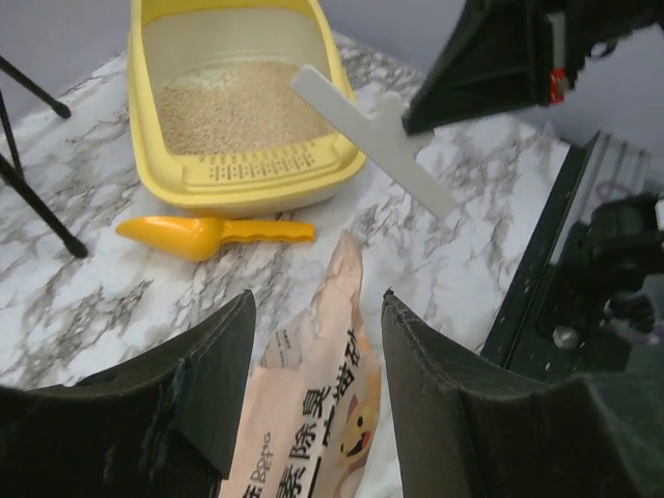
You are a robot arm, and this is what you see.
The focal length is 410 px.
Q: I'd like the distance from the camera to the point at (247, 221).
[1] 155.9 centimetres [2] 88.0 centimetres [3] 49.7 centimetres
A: [3]
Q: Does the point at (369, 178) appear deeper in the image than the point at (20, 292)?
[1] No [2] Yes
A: [2]
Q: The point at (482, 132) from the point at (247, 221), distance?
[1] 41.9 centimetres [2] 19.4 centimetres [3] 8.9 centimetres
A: [1]
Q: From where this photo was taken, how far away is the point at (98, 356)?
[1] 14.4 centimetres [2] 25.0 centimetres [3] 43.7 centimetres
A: [3]
